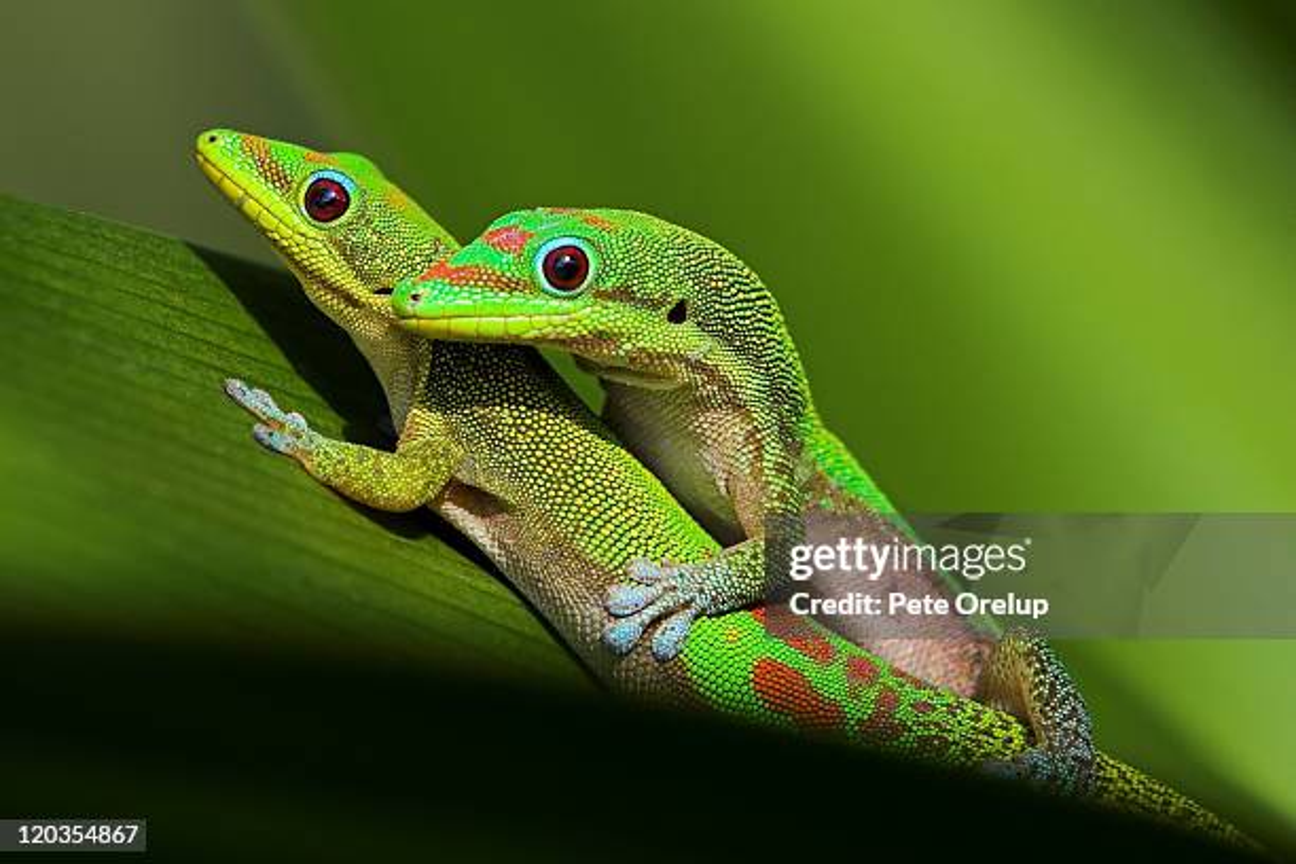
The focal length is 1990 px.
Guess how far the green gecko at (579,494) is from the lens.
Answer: From the lens, the green gecko at (579,494) is about 3.8in away.
